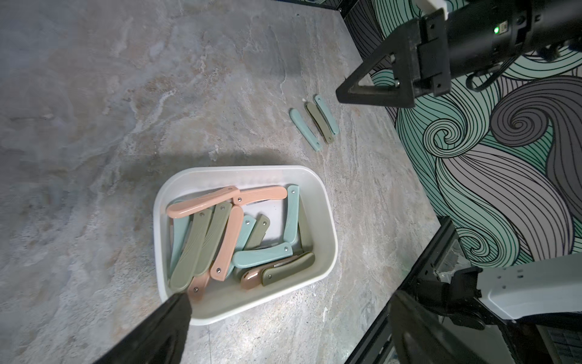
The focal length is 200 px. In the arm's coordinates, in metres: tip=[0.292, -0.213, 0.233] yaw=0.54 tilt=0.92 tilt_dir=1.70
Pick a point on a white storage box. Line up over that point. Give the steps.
White storage box: pixel (227, 300)
Where the gripper would land: (214, 278)
Error right in the image ≈ 0.016 m
Error up in the image ≈ -0.024 m
Image right, in the arm's axes = (cos(yaw), sin(yaw)) = (cos(0.54), sin(0.54)) = (0.858, 0.514)
Image up, in the arm's axes = (-sin(yaw), cos(yaw)) = (-0.514, 0.858)
Move = error right · image right + error up · image up = 0.016 · (0.858, 0.514) + (-0.024) · (-0.514, 0.858) = (0.026, -0.012) m
Goal = tip + move = (0.292, -0.213) + (0.026, -0.012) = (0.318, -0.225) m
Distance to move = √(0.026² + (-0.012)²) = 0.029 m
Lined up already (within 0.02 m)? 0.029 ≥ 0.02, so no
